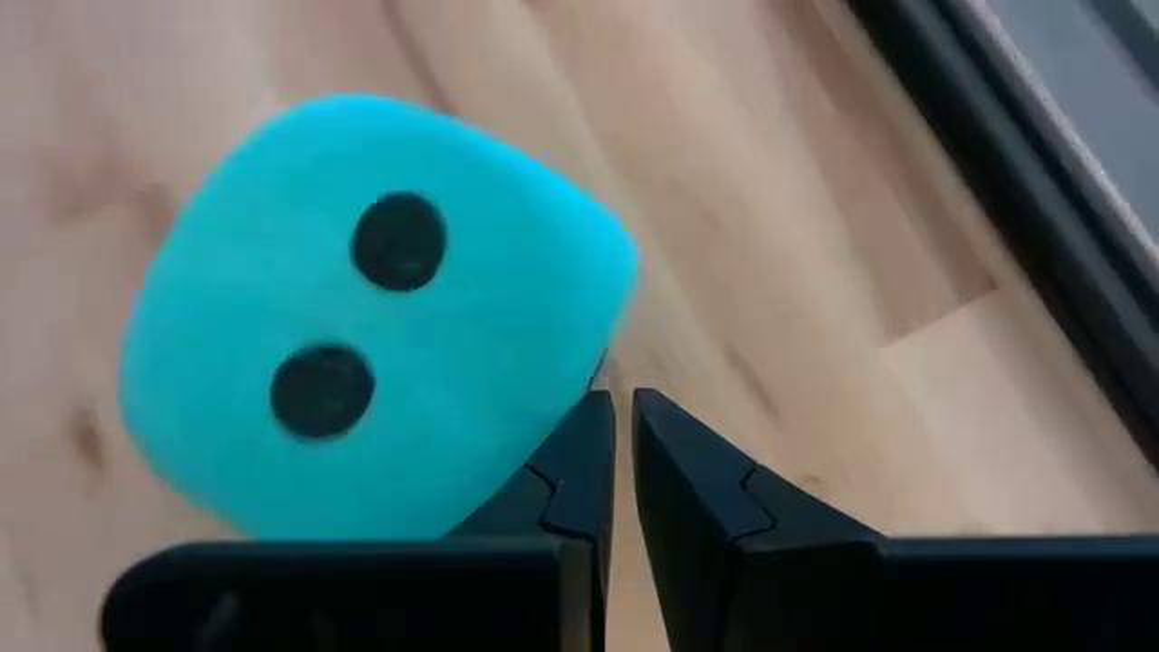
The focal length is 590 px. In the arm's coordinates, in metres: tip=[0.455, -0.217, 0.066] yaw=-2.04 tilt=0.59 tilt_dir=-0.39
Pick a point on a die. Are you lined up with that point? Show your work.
Die: at (384, 297)
Where the gripper would land: (623, 436)
Offset right in the image: about -0.042 m
Offset up in the image: about 0.019 m
Image right, in the arm's axes = (cos(yaw), sin(yaw)) = (cos(-2.04), sin(-2.04)) = (-0.452, -0.892)
Image up, in the arm's axes = (-sin(yaw), cos(yaw)) = (0.892, -0.452)
Move = offset right * image right + offset up * image up = -0.042 * (-0.452, -0.892) + 0.019 * (0.892, -0.452) = (0.036, 0.029) m
New position = tip + move = (0.455, -0.217) + (0.036, 0.029) = (0.491, -0.188) m
Length of the move = sqrt(0.036^2 + 0.029^2) = 0.046 m
Lined up (within 0.02 m)? 0.046 >= 0.02, so no
